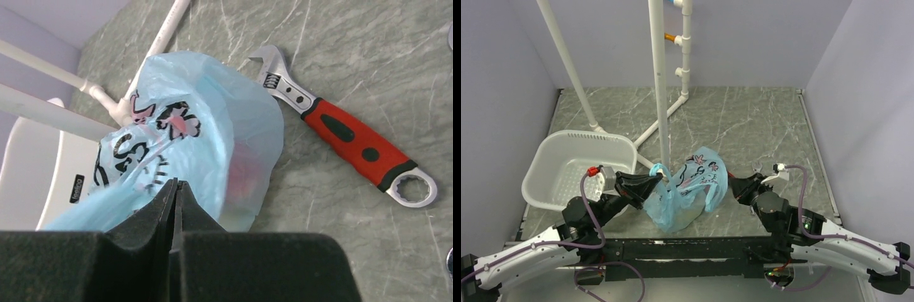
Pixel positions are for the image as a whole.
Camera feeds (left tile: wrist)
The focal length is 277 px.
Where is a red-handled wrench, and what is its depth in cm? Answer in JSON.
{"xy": [359, 143], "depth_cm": 25.0}
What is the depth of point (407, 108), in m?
0.24
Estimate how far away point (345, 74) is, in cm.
29.0
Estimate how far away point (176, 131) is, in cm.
21.7
